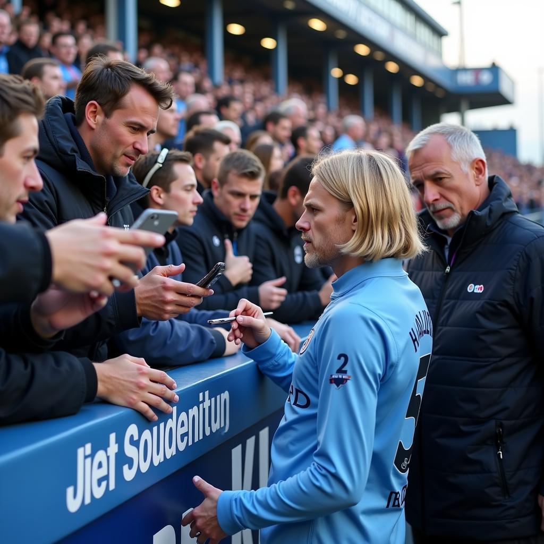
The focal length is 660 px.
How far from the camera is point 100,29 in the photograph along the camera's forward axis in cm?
1170

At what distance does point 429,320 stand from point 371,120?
24.7 metres

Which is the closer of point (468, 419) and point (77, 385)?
point (77, 385)

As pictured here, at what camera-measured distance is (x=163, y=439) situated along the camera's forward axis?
1.95 meters

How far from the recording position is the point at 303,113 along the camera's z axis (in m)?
8.88

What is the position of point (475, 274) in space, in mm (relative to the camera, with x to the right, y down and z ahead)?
(786, 11, 2562)

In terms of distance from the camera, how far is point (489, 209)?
2.60 m

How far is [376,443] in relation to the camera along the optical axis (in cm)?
180

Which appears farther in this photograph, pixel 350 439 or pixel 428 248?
pixel 428 248

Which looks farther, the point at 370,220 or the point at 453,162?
the point at 453,162

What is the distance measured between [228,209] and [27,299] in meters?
2.64

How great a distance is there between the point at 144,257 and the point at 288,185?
9.70 feet

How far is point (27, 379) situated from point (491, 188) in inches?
80.9

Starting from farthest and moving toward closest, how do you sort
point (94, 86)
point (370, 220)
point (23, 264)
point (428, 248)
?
1. point (428, 248)
2. point (94, 86)
3. point (370, 220)
4. point (23, 264)

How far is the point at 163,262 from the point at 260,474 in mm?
1022

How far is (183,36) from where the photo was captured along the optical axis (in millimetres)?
21531

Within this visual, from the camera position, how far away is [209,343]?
8.38 ft

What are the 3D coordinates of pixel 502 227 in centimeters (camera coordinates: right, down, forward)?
(90, -17, 260)

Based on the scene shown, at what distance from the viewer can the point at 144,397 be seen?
183 centimetres

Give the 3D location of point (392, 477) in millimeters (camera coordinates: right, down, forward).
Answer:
(336, 572, 1845)

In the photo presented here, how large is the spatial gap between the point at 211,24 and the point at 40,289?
15.6 meters

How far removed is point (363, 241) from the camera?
72.9 inches

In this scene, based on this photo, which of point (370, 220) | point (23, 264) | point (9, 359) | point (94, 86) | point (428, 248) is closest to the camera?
point (23, 264)
